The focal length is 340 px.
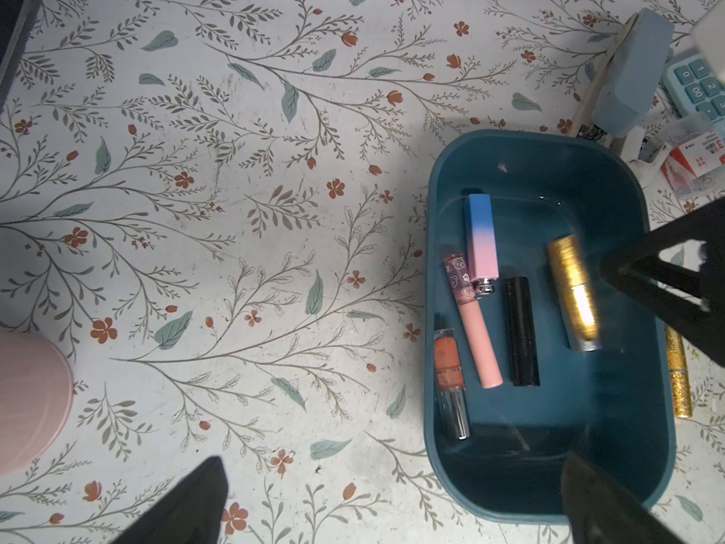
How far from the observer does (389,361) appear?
0.896 ft

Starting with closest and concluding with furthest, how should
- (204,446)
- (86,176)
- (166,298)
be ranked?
(204,446) → (166,298) → (86,176)

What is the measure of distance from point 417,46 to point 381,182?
147 mm

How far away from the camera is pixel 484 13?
0.354 meters

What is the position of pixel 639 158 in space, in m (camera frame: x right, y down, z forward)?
(0.258, -0.099, 0.296)

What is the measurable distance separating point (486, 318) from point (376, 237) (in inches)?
4.48

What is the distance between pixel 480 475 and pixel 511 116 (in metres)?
0.302

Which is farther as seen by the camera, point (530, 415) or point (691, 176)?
point (691, 176)

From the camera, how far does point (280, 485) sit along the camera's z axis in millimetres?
252

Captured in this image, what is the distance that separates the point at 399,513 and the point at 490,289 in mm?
174

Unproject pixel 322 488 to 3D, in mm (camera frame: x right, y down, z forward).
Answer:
(-28, 150, 252)

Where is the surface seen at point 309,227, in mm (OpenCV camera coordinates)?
(-43, -36, 298)

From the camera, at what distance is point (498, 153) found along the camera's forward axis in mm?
263

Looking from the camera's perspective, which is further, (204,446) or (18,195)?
(18,195)

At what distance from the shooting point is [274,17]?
34.6 cm

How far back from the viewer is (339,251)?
0.294 metres

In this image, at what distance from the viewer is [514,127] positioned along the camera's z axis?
0.324m

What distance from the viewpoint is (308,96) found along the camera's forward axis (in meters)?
0.327

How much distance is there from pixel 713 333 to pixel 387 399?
0.656ft

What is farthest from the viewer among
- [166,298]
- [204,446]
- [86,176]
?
[86,176]

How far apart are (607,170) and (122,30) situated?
0.440m

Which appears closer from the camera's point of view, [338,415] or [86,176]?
[338,415]

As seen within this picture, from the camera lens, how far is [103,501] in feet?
0.820
